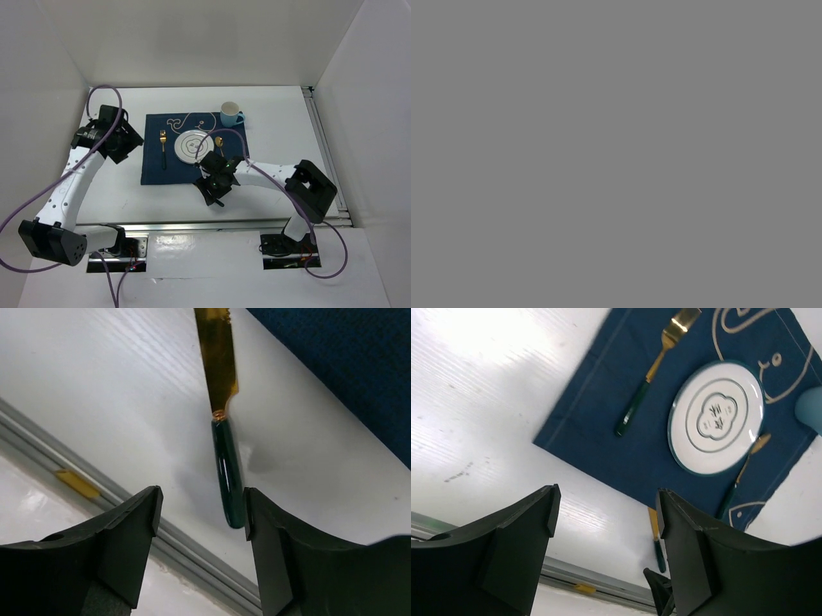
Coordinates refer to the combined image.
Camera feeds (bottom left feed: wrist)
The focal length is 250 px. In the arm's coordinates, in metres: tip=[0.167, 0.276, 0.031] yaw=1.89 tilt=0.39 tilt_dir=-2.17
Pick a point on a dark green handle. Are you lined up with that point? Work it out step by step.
Dark green handle: pixel (228, 468)
Spot straight below the gripper: (210, 473)
Error right in the image ≈ 0.013 m
Error up in the image ≈ 0.011 m
Image right, in the arm's axes = (cos(yaw), sin(yaw)) = (cos(1.89), sin(1.89)) = (-0.314, 0.949)
Image up, in the arm's axes = (-sin(yaw), cos(yaw)) = (-0.949, -0.314)
Move = error right × image right + error up × image up = 0.013 × (-0.314, 0.949) + 0.011 × (-0.949, -0.314) = (-0.015, 0.009) m
Target = tip + move = (0.167, 0.276) + (-0.015, 0.009) = (0.152, 0.285) m
Length of the move = √((-0.015)² + 0.009²) = 0.017 m
Lined up (within 0.02 m)? 0.017 < 0.02, so yes
